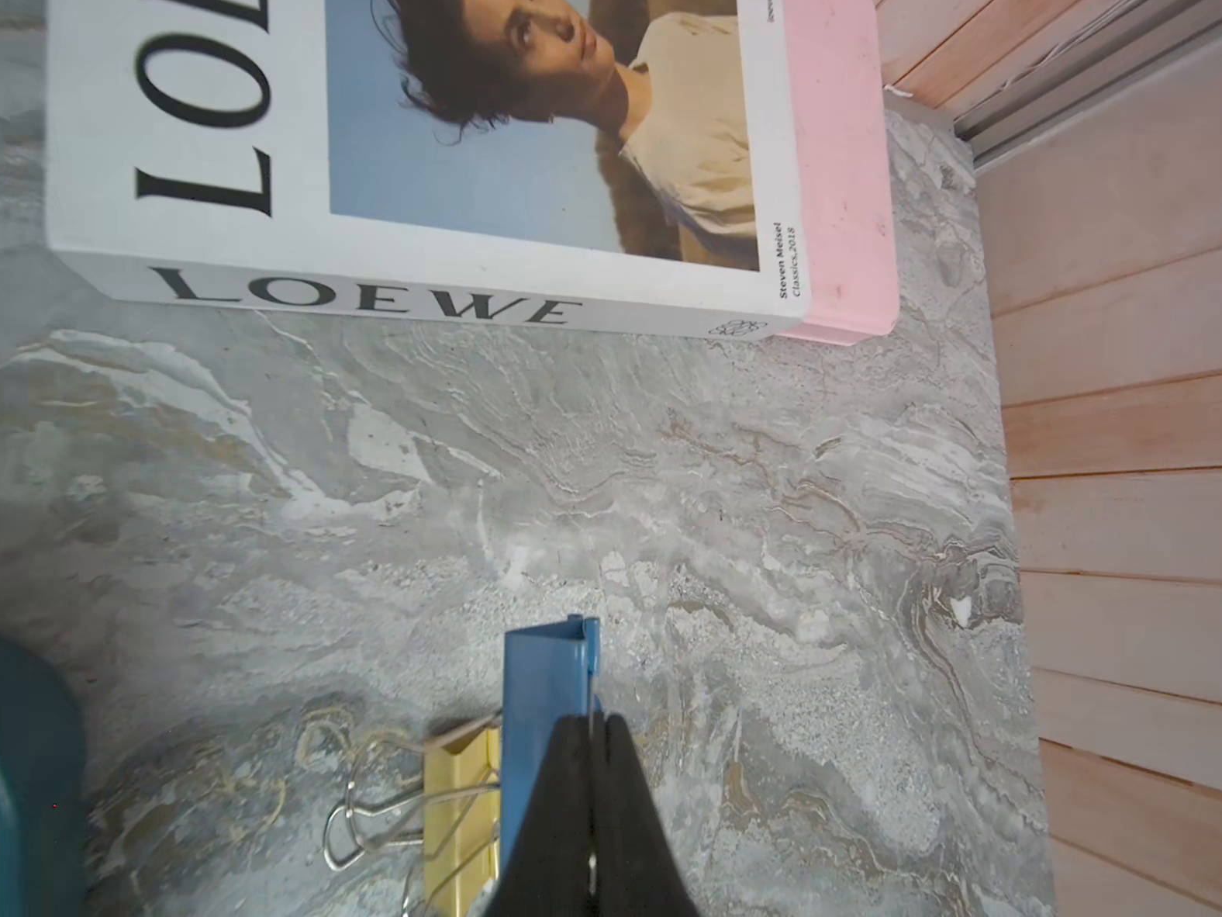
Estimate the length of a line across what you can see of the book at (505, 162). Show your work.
Real size ≈ 27.4 cm
Edges: (47, 162), (798, 162)
Size in pixels = 798 - 47 = 751 px
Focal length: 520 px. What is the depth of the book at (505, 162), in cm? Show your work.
Depth = focal length × real size / size in pixels = 520 × 27.4 / 751 = 19.0 cm
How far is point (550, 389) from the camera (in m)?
0.232
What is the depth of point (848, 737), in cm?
28.6
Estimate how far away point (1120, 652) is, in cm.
36.5
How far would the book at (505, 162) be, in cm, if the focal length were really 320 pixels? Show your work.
Depth = focal length × real size / size in pixels = 320 × 27.4 / 751 = 11.7 cm
